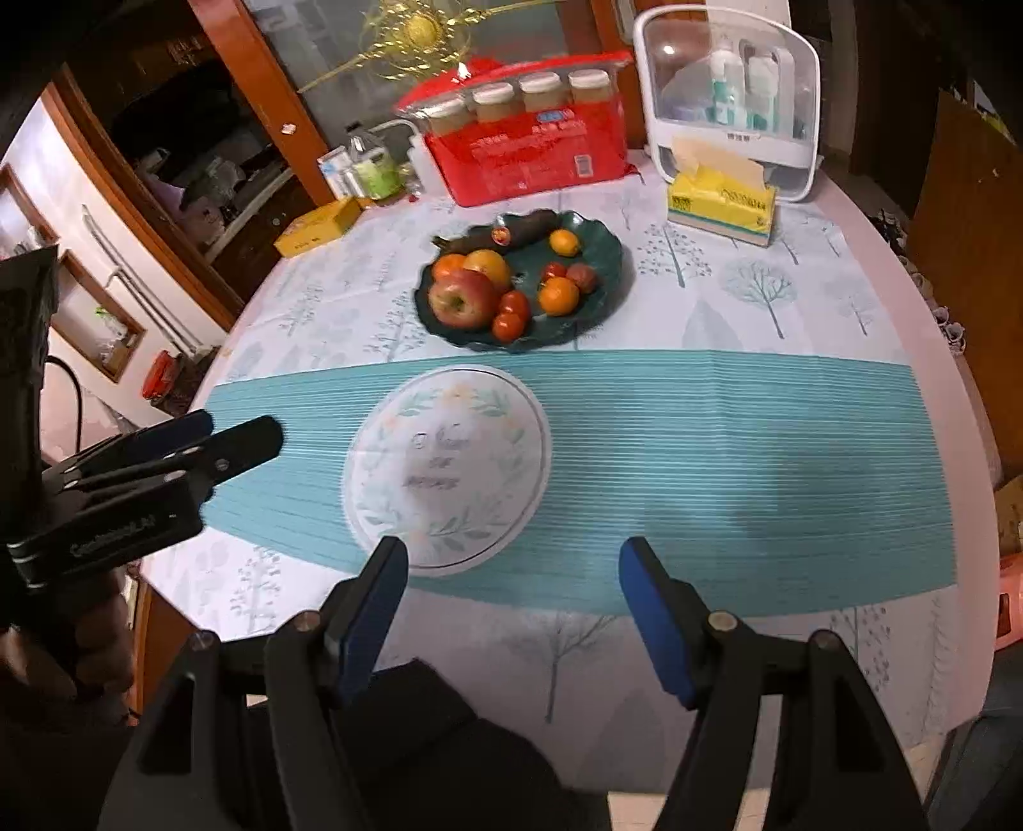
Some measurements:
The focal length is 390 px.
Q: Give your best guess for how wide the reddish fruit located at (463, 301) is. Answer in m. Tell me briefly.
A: Approximately 0.062 m.
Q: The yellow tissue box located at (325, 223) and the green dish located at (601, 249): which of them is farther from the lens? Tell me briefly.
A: The yellow tissue box is farther.
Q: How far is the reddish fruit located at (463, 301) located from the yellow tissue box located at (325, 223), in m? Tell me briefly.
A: Roughly 0.500 m.
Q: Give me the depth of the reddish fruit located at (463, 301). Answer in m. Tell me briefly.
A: It's about 0.352 m away.
